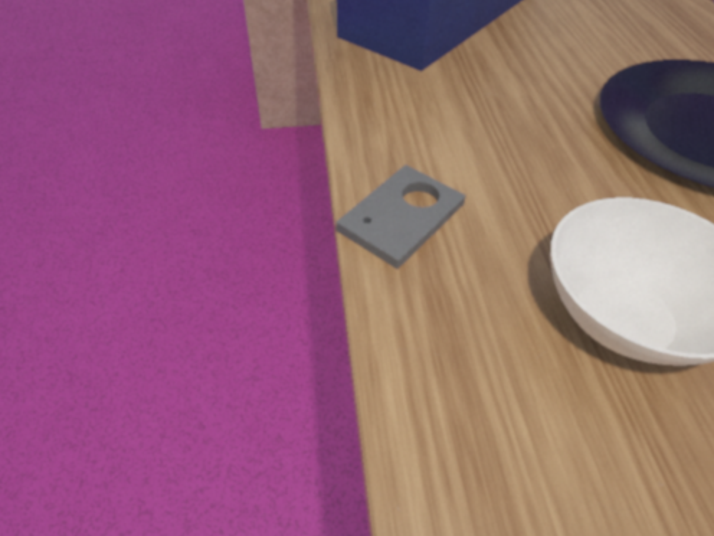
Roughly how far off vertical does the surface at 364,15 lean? 0°
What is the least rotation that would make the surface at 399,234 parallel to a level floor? 0°
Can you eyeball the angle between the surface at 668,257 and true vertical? 34°
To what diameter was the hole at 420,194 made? 0.035 m
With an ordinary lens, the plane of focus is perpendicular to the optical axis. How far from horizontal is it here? 39°
